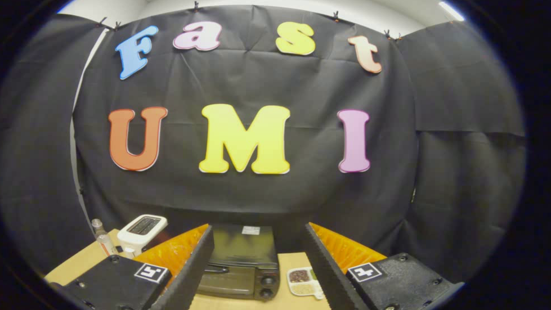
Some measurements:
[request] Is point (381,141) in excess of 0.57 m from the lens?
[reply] yes
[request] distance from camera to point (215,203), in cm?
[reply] 66.1 cm
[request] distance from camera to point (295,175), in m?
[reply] 0.704 m
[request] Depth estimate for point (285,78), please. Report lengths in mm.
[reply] 695 mm
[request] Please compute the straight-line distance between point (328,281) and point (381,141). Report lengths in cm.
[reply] 82.0 cm
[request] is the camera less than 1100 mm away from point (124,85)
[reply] yes
